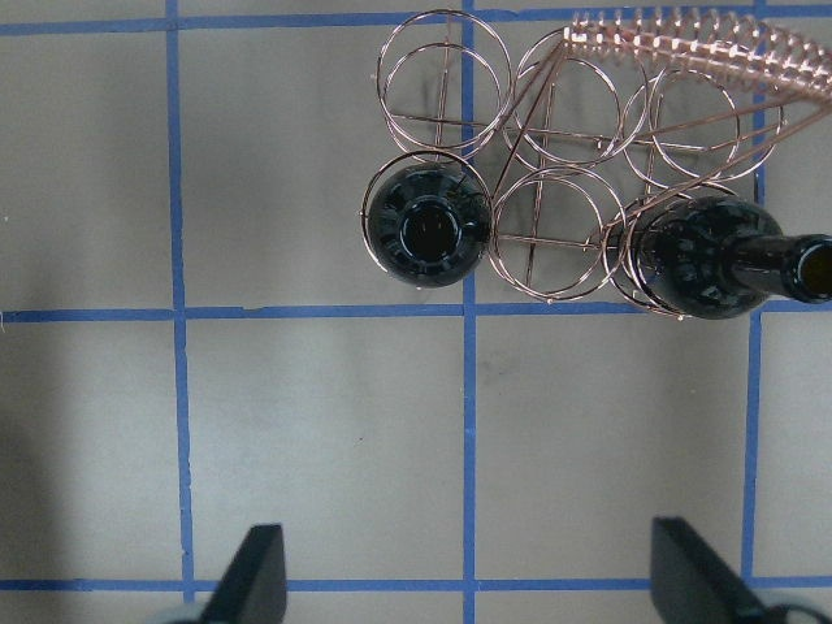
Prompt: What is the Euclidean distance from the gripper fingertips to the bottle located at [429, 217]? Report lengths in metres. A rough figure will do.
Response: 0.13 m

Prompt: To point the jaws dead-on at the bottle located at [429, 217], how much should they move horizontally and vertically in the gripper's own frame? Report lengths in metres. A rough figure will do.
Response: 0.01 m to the left, then 0.09 m up

